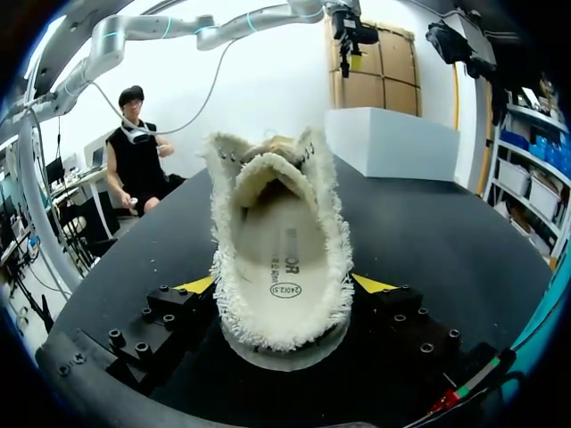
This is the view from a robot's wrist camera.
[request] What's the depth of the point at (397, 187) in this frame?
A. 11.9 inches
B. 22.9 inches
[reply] A
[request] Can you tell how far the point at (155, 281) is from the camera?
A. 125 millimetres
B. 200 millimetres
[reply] A
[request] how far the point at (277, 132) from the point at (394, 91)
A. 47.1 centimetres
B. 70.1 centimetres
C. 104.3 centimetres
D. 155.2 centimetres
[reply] C
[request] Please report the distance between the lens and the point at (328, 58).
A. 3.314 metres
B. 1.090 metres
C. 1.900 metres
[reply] B
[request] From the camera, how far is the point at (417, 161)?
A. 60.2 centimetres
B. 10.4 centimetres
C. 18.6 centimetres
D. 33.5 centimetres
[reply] D
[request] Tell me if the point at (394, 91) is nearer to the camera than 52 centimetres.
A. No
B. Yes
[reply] A
